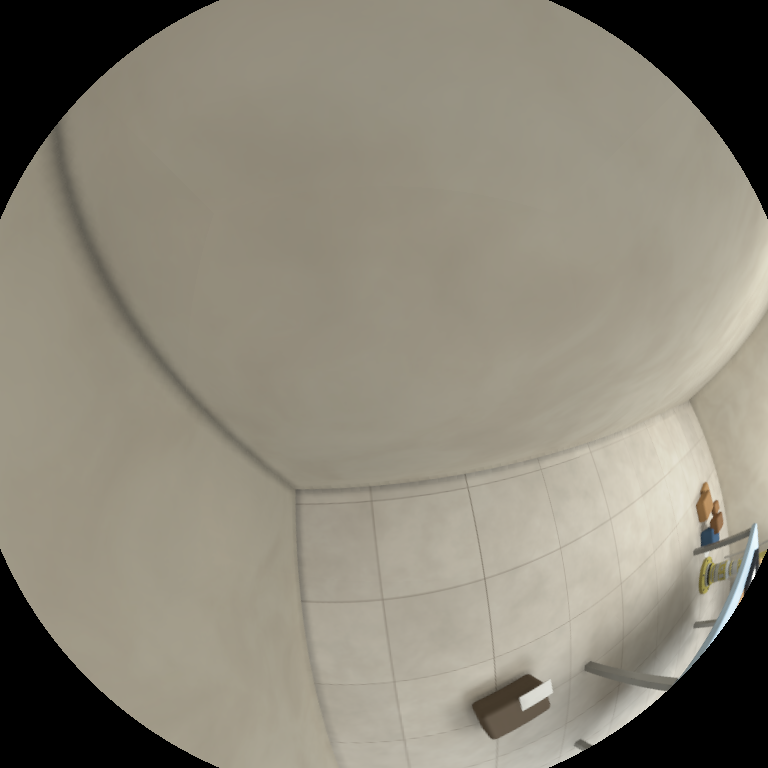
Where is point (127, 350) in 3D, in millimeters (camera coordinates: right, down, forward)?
(-396, -52, 242)

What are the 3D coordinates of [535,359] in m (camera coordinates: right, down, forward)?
(0.312, -0.050, 0.452)

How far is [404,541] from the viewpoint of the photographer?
1.026m

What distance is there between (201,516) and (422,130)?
0.707 meters

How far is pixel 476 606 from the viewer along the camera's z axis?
2.674 ft

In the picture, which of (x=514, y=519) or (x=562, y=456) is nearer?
(x=514, y=519)

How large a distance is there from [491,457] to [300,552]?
999mm

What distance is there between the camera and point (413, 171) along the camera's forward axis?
179mm

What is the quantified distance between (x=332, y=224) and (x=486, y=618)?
151.6 cm

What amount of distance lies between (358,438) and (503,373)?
400 mm

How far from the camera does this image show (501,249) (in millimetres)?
255

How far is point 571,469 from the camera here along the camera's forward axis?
122.4 cm

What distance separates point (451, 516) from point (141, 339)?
132.4cm

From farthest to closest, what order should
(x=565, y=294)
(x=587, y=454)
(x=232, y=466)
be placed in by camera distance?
(x=587, y=454)
(x=232, y=466)
(x=565, y=294)

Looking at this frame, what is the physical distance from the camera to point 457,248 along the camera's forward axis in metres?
0.255

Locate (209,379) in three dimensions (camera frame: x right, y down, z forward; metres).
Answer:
(-0.324, -0.008, 0.391)

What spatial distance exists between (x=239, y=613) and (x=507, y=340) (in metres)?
0.881

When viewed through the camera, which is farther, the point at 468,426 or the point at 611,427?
the point at 611,427

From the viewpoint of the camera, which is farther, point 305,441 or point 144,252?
point 305,441

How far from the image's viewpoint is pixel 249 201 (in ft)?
0.586

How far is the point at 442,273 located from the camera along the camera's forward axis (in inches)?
11.16

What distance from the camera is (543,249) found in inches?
9.89

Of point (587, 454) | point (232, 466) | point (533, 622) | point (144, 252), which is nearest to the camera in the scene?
point (144, 252)
